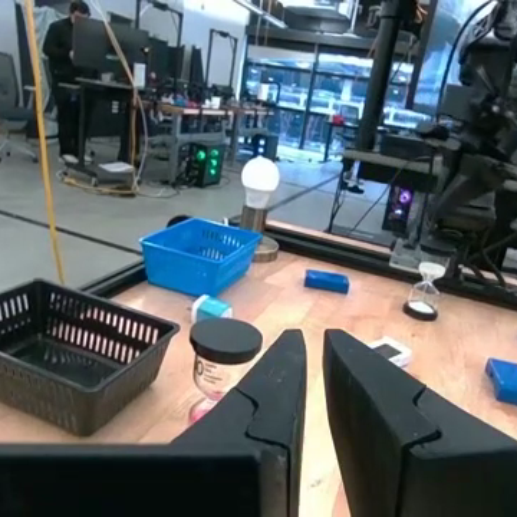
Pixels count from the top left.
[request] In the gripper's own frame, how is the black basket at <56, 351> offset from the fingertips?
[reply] 7.8 in left, 6.2 in down and 10.4 in forward.
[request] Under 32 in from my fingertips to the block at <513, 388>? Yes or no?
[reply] Yes.
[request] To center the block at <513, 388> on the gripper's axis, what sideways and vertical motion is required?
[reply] 8.9 in right and 8.1 in down.
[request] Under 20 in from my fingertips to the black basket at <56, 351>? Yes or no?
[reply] Yes.
